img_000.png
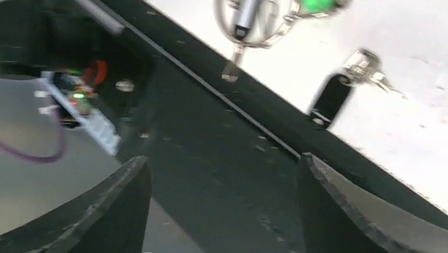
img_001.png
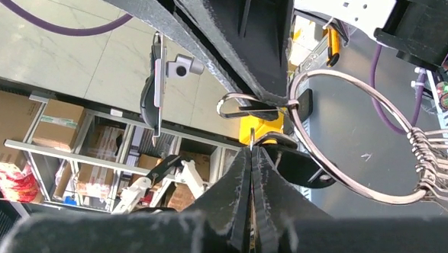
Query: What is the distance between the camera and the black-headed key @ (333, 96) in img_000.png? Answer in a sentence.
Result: Seen from the camera, the black-headed key @ (333, 96) in img_000.png lies at a depth of 316mm.
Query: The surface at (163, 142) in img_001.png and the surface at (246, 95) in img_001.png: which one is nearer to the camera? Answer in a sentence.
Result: Between the surface at (163, 142) in img_001.png and the surface at (246, 95) in img_001.png, the one more in the foreground is the surface at (246, 95) in img_001.png.
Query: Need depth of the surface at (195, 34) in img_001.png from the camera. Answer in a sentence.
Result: From the lens, the surface at (195, 34) in img_001.png is about 158mm away.
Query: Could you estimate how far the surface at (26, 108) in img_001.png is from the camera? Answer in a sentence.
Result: The surface at (26, 108) in img_001.png lies at roughly 2362mm from the camera.
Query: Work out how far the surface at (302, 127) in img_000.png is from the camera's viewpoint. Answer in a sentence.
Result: The distance from the camera to the surface at (302, 127) in img_000.png comes out to 339mm.
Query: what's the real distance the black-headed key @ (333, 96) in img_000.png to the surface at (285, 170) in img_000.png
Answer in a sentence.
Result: The distance from the black-headed key @ (333, 96) in img_000.png to the surface at (285, 170) in img_000.png is 75mm.
